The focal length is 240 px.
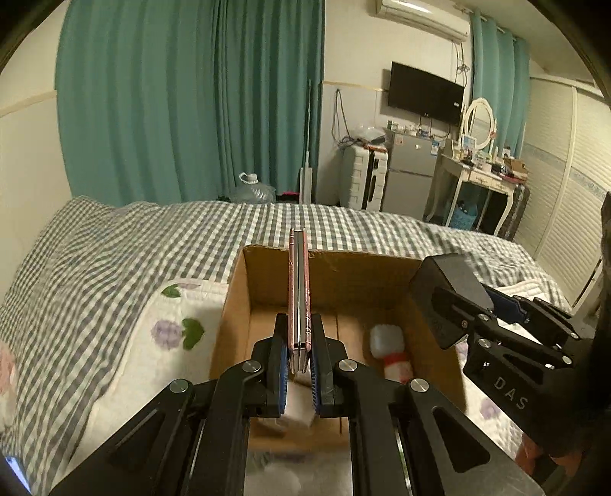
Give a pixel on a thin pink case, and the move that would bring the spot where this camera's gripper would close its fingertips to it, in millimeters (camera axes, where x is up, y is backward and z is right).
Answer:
[298,290], offset (21, 24, 2)

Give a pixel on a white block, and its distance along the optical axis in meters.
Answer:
(302, 405), 0.196 meters

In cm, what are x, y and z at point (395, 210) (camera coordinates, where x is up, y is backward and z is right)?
(41.5, -177.4, 81.8)

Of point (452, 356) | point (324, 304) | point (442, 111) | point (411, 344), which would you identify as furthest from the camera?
point (442, 111)

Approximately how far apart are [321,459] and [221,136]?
225.0 centimetres

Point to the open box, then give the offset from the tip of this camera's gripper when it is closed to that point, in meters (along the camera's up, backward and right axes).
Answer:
[382,275], offset (0.018, -0.138, 0.105)

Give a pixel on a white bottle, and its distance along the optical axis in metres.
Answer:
(390, 351), 0.259 metres

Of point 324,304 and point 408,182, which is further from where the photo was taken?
point 408,182

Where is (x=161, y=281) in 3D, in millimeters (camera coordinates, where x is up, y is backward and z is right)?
(-32, -317, -205)

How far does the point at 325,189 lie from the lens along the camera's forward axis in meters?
2.149

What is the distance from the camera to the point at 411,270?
26.0cm

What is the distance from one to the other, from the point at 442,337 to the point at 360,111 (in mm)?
2062

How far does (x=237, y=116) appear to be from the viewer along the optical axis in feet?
5.864

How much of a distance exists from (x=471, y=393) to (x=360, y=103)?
2.081 metres

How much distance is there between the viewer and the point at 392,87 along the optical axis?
4.704 feet

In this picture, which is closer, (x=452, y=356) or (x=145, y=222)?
(x=452, y=356)

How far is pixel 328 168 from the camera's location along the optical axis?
2.020 metres

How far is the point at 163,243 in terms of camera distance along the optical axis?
0.386 meters

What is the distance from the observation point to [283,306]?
0.314m

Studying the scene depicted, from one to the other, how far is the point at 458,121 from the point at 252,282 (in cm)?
233.7

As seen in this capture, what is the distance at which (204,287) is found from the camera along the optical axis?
320 millimetres
